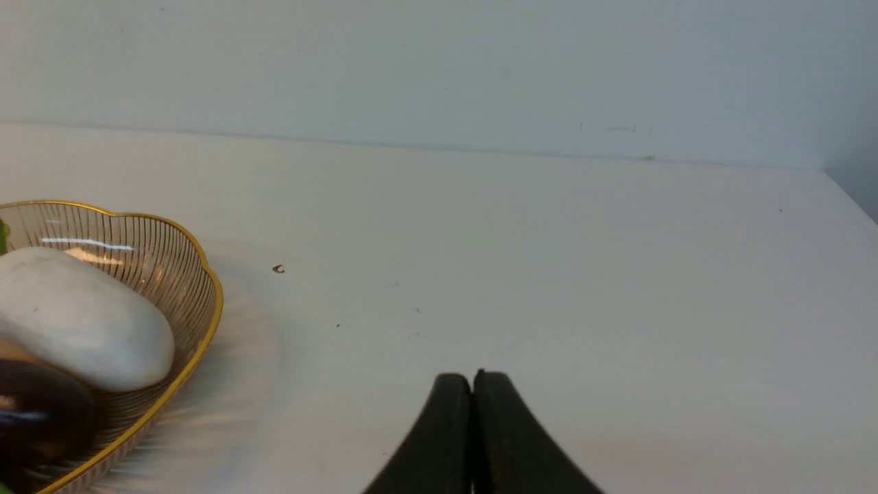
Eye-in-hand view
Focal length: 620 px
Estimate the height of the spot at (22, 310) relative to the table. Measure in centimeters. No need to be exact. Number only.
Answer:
5
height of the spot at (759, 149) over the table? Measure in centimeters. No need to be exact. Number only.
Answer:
2
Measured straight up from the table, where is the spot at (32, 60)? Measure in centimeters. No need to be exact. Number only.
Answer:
6
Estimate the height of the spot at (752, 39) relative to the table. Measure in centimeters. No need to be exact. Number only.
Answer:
11
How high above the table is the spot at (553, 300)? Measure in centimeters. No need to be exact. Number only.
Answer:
0
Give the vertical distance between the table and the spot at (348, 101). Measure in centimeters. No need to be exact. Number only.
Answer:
4
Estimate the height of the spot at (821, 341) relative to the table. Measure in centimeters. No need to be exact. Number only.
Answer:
0
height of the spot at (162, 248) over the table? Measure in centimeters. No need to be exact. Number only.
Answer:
3
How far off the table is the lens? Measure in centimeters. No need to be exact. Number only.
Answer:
24
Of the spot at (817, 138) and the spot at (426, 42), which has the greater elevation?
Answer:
spot at (426, 42)
